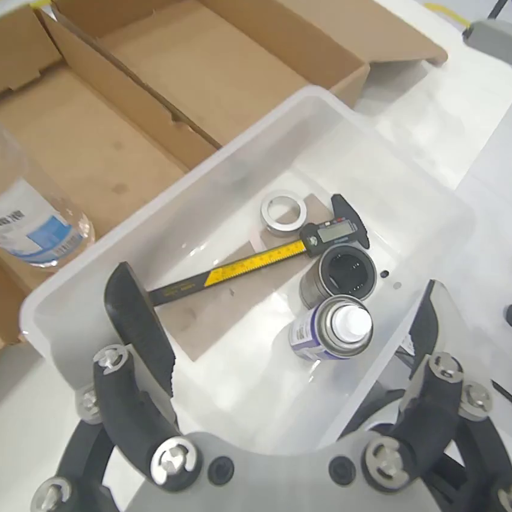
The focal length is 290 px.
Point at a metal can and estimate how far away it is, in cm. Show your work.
Position in the image: (336, 330)
Edge pixels: (315, 307), (347, 357)
Span in pixels = sqrt((347 - 315)^2 + (357 - 307)^2) = 59 px
True span: about 3.8 cm
Distance = focal length * true span / span in pixels = 290 * 3.8 / 59 = 18.7 cm
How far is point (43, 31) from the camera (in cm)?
31.0
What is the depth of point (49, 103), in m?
0.326
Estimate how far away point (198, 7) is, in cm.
41.9
